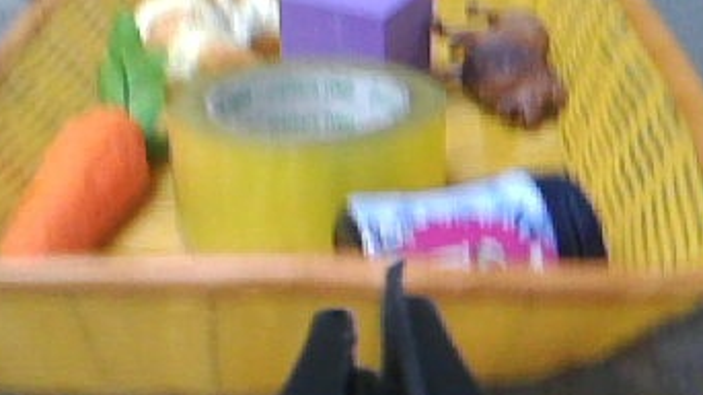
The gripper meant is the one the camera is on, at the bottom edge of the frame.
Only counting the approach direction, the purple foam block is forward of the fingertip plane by 15 inches.
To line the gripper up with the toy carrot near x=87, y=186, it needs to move 4 inches left.
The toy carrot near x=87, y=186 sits 15 inches from the camera.
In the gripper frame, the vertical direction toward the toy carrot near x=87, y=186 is down.
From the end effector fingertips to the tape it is 10 inches.
